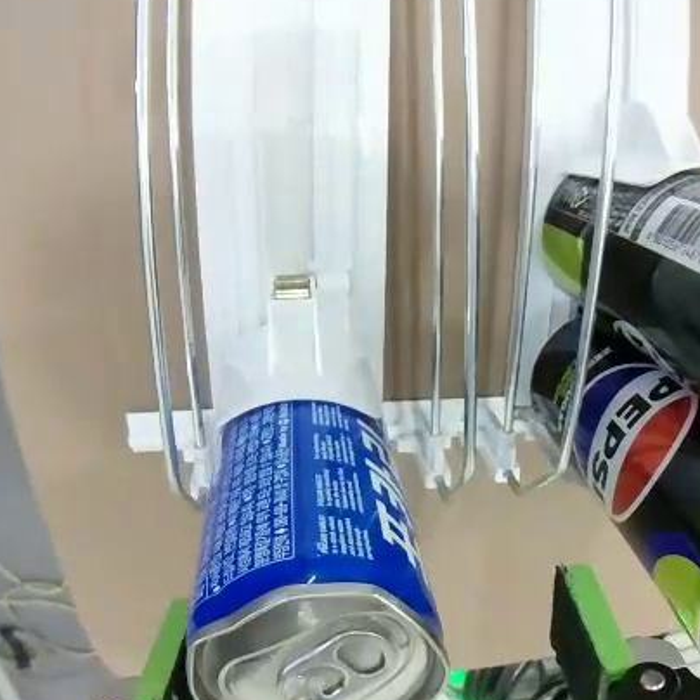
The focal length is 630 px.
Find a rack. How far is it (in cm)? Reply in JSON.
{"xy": [624, 82], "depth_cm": 19.3}
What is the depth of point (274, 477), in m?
0.13
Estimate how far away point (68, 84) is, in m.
0.18
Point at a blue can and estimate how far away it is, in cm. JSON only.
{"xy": [316, 654], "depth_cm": 11.0}
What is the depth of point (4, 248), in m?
0.21
